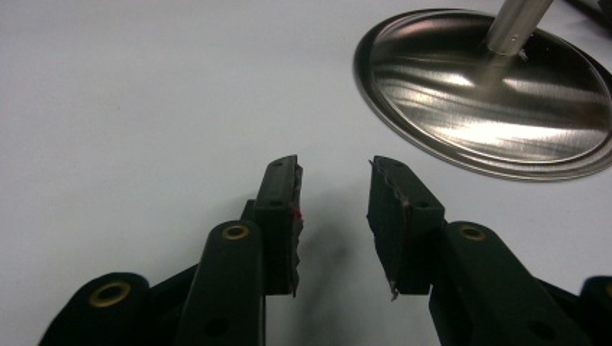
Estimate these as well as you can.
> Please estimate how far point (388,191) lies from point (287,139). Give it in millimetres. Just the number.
79
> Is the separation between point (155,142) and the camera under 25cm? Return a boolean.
True
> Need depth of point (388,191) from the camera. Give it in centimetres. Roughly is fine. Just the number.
8
